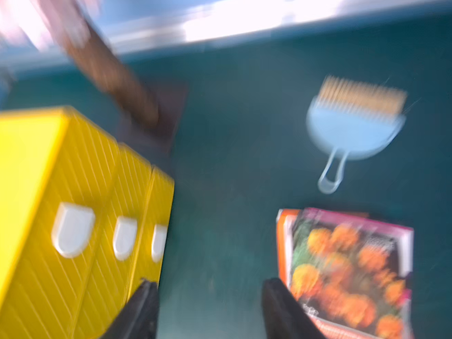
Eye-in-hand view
Q: Of the seed bags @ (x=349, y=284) and the pale blue brush, which do my fingertips lie closer to?
A: seed bags
